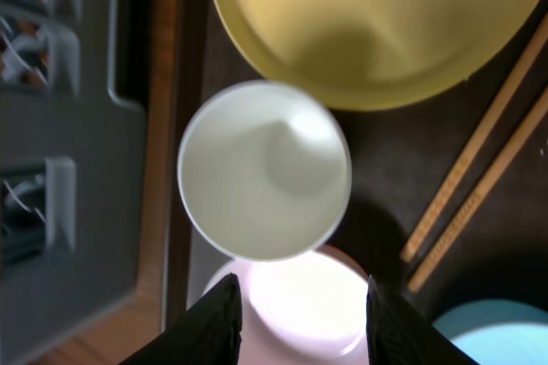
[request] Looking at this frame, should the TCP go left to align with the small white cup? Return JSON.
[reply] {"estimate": true}
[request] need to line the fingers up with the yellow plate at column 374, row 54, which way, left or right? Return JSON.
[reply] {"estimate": "right"}
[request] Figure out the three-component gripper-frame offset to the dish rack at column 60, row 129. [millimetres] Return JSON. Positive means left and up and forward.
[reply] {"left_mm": 133, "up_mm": 22, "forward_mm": 105}
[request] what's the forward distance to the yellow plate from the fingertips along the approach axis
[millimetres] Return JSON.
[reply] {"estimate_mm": 141}
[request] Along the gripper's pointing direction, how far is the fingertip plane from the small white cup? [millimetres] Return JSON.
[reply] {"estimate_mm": 130}
